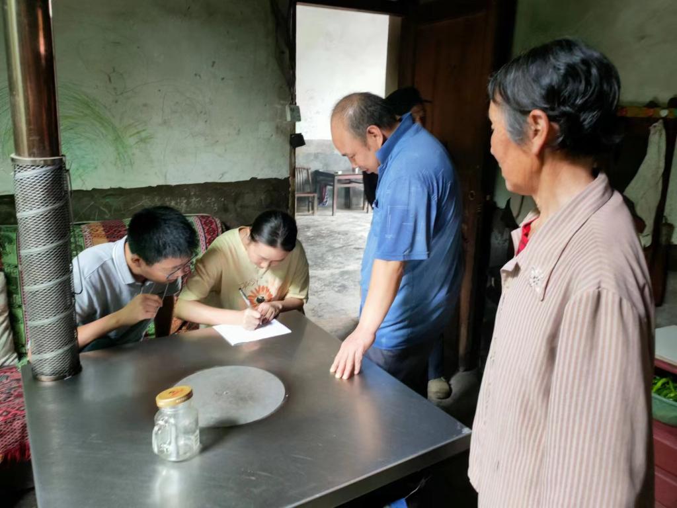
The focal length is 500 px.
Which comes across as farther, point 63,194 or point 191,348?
point 191,348

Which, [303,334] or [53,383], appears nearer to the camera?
[53,383]

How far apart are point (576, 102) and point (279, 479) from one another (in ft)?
2.69

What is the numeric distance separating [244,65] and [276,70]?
0.19 metres

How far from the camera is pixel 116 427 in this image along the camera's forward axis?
109 centimetres

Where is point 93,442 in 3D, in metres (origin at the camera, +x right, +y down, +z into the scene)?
(-0.51, 0.39, 1.03)

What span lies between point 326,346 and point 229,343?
303 millimetres

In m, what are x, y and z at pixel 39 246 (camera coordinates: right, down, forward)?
(-0.71, -0.02, 1.19)

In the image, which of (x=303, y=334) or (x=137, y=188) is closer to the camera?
(x=303, y=334)

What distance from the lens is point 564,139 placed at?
74cm

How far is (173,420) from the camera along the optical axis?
99 cm

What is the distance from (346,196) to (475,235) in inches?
224

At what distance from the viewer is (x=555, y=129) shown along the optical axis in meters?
0.74

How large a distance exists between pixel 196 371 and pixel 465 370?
2.21 meters

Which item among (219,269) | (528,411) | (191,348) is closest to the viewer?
(528,411)

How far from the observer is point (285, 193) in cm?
320

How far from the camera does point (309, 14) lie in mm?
7793

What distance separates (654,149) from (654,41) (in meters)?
0.47

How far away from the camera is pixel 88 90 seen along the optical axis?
255 cm

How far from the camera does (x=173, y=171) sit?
2.84 metres

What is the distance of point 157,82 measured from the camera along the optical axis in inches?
106

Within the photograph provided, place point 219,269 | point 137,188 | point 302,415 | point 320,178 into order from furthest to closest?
point 320,178
point 137,188
point 219,269
point 302,415

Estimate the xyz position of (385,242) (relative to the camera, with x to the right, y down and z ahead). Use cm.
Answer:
(14, -4, 151)
